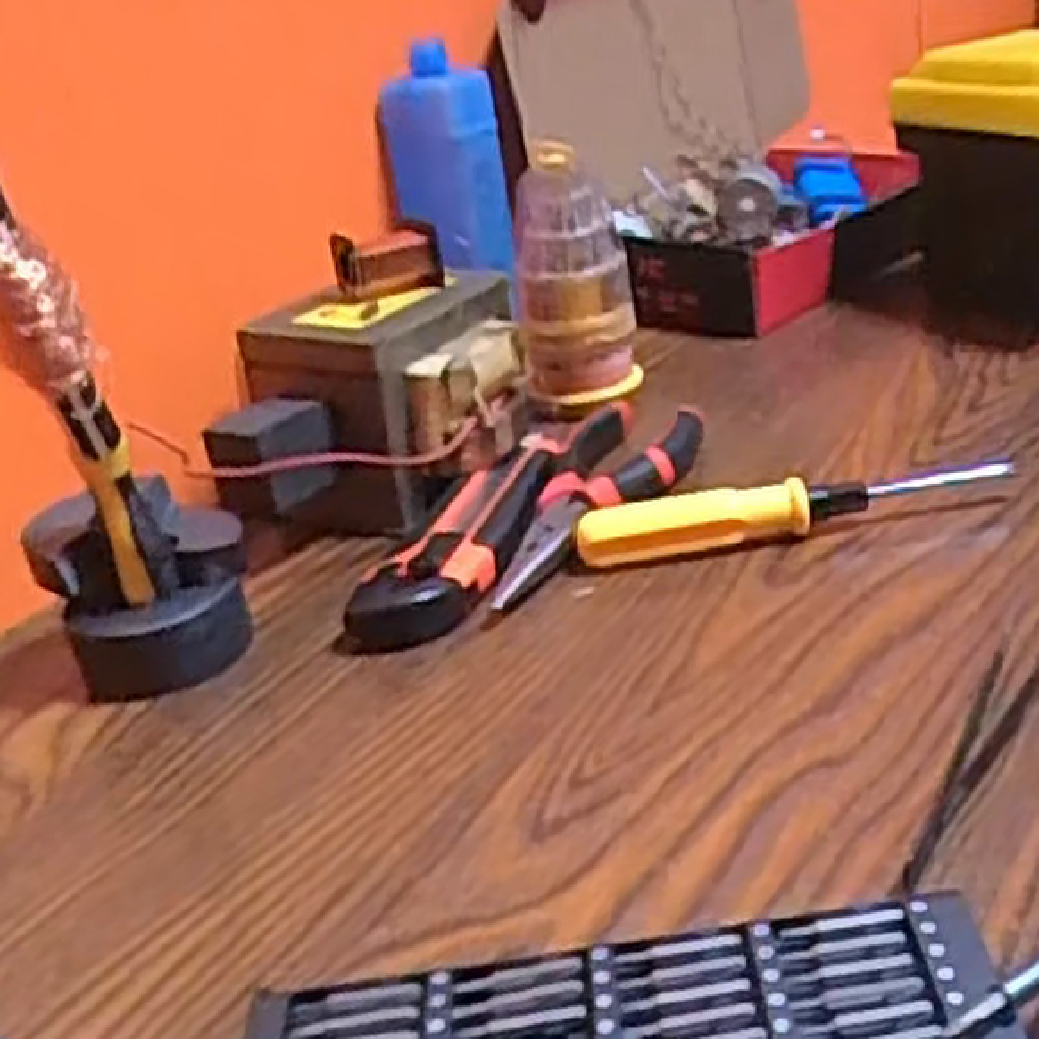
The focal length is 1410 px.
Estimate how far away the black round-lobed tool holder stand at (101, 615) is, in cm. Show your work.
Edge pixels: (135, 476), (204, 681)
True size ≈ 7.2 cm
Size in pixels = √((204 − 135)² + (681 − 476)²) = 216 px
Depth = focal length × true size / size in pixels = 1410 × 7.2 / 216 = 47.0 cm
